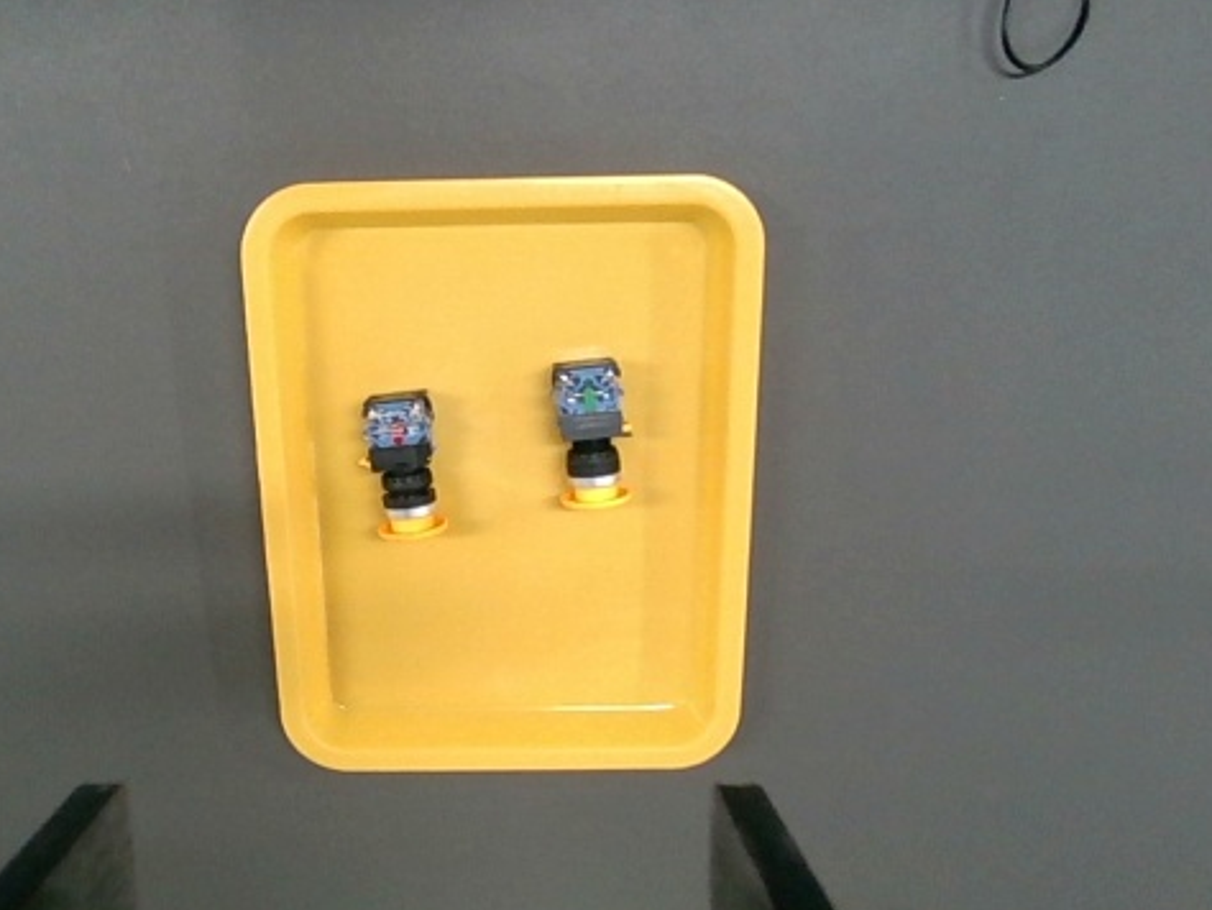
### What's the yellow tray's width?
26.3cm

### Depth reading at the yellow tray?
58.5cm

